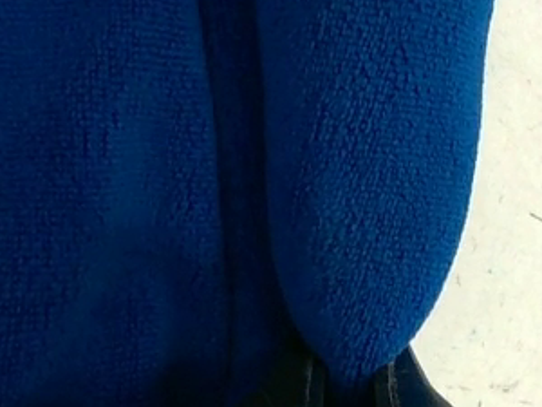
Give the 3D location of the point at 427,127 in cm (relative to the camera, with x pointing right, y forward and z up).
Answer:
(2.8, 12.5, 1.3)

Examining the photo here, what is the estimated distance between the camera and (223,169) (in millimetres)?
138

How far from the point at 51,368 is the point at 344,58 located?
2.85 inches

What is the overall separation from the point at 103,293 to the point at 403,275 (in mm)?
53

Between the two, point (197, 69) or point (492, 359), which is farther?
point (492, 359)

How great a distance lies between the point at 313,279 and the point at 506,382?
13.5cm

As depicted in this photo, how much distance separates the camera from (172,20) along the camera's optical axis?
0.135 meters

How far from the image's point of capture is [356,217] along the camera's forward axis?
0.122 meters

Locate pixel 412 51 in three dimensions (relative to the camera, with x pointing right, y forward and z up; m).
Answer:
(0.025, 0.124, 0.026)

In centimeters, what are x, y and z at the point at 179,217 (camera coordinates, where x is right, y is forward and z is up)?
(-1.7, 13.5, -0.3)

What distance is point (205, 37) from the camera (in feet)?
0.451

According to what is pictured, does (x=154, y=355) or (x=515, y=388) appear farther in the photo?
(x=515, y=388)

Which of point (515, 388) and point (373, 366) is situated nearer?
point (373, 366)

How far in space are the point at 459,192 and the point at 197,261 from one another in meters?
0.051

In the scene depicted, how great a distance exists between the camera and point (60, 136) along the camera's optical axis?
0.124 meters

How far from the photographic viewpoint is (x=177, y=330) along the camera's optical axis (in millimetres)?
136

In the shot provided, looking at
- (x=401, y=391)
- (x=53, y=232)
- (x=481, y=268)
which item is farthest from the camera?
(x=481, y=268)

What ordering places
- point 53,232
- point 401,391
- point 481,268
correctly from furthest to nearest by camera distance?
point 481,268, point 53,232, point 401,391

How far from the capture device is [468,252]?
21.3 centimetres

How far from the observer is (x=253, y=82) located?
0.442 ft

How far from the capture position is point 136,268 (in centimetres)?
13.2

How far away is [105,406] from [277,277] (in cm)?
3.8
